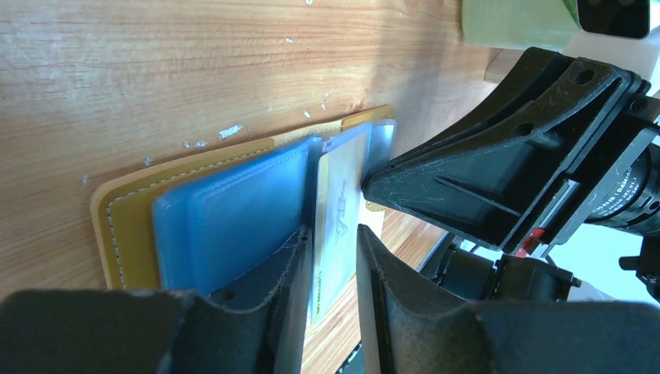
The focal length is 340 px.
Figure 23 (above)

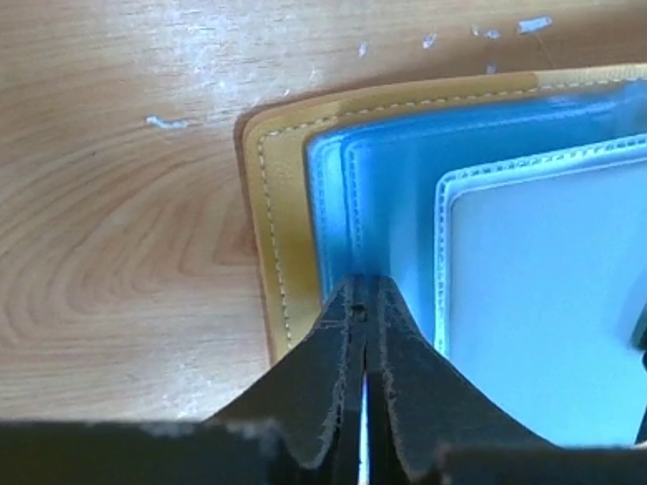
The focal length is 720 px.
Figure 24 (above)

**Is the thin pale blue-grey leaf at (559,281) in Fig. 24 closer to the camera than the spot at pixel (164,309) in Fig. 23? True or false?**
False

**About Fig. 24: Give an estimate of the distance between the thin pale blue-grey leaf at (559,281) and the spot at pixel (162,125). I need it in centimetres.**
7.9

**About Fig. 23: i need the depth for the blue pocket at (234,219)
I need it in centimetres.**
10.4

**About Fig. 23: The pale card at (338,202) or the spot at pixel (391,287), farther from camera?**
pale card at (338,202)

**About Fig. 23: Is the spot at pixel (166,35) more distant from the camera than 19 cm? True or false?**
False

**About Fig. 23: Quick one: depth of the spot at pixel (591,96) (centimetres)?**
14.4

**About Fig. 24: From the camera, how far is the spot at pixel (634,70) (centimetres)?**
13.7

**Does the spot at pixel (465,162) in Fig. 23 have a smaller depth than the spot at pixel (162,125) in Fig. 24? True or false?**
False

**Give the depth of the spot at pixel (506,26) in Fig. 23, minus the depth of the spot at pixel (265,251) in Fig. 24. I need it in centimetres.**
8.0

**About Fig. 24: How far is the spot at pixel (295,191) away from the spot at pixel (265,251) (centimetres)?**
1.4

